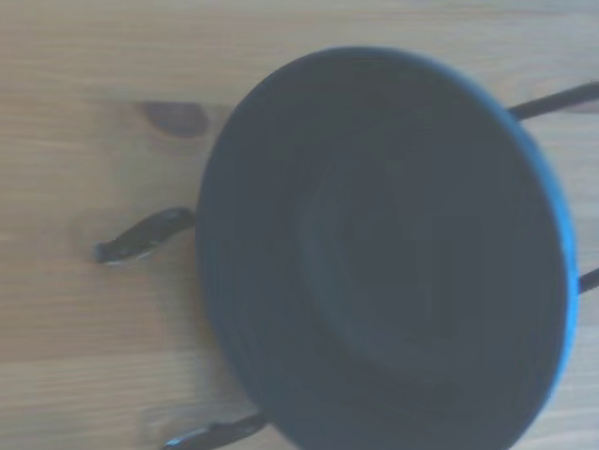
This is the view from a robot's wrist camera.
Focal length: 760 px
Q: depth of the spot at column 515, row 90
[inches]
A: 13.1 inches
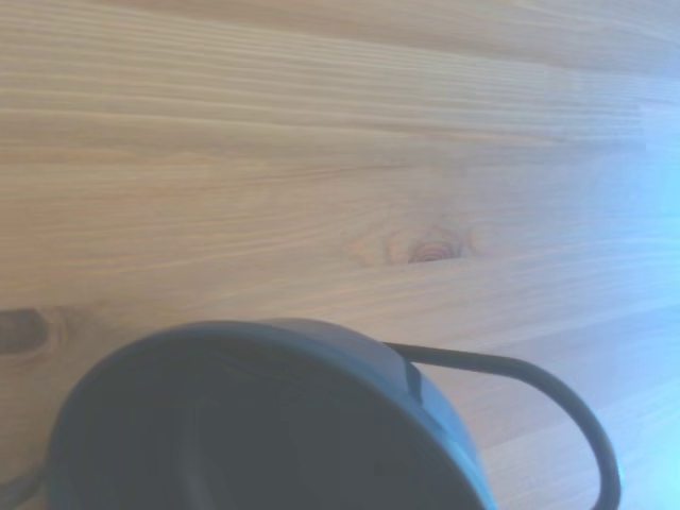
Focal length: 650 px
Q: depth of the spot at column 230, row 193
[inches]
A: 9.9 inches
